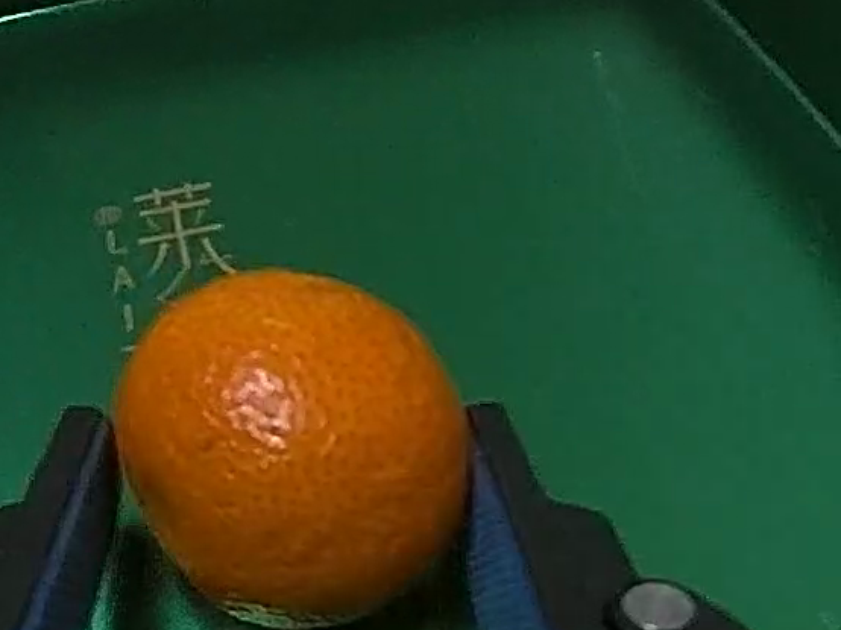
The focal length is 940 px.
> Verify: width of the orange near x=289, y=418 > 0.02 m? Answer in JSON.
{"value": true}
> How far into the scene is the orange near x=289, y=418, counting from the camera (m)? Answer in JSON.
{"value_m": 0.095}
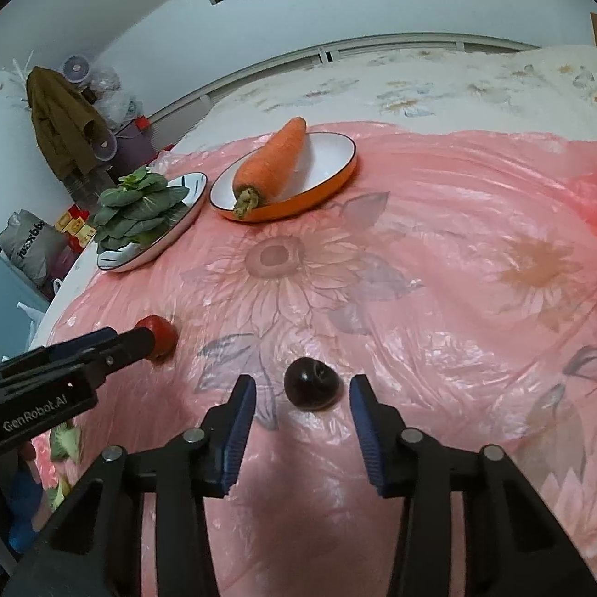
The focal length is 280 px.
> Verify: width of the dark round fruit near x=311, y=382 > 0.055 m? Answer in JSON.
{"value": false}
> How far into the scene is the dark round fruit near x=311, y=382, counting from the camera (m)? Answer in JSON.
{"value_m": 0.134}
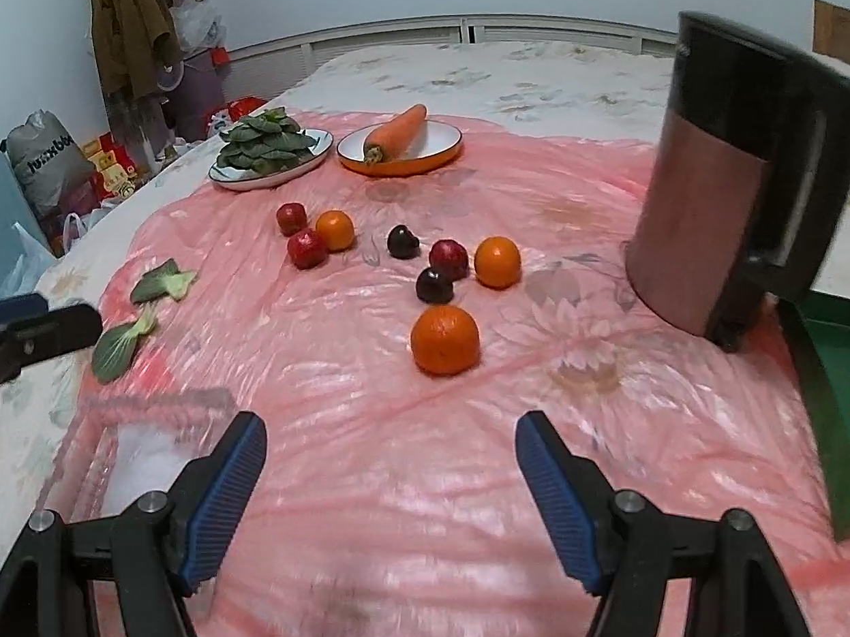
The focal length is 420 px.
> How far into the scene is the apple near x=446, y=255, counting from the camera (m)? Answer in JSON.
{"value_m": 0.336}
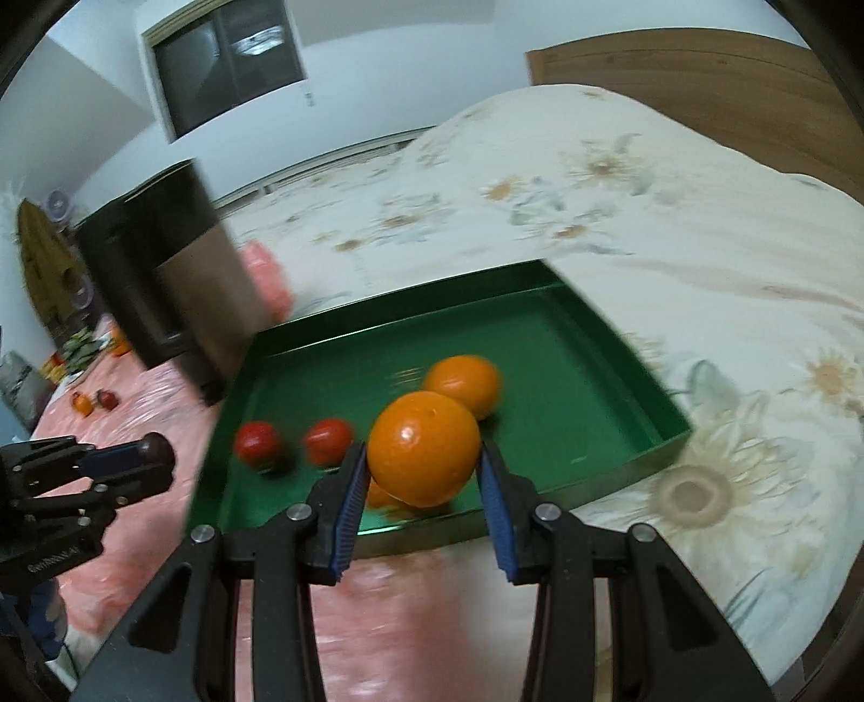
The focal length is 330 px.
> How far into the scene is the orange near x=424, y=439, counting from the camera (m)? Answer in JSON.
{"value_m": 0.100}
